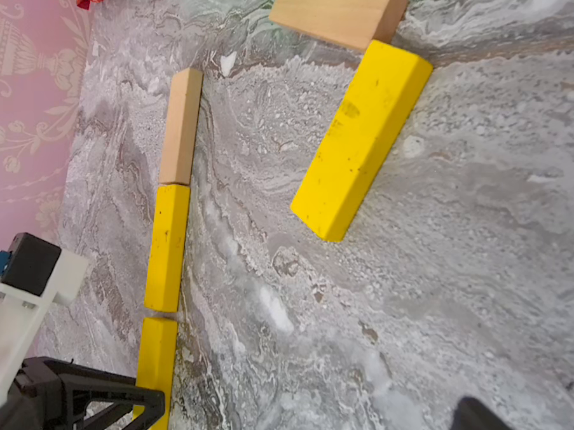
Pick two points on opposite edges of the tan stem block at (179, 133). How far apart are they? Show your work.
Actual span ~ 8.9 cm
Edge pixels: (173, 184), (188, 68)
Span in pixels = sqrt((188 - 173)**2 + (184 - 68)**2) = 117 px
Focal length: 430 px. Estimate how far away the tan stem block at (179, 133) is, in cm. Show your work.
Depth = focal length * actual span / span in pixels = 430 * 8.9 / 117 = 32.7 cm
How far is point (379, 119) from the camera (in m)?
0.196
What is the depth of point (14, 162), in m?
0.639
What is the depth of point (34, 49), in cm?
66.1
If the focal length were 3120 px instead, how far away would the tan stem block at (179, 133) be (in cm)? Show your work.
Depth = focal length * actual span / span in pixels = 3120 * 8.9 / 117 = 237.3 cm
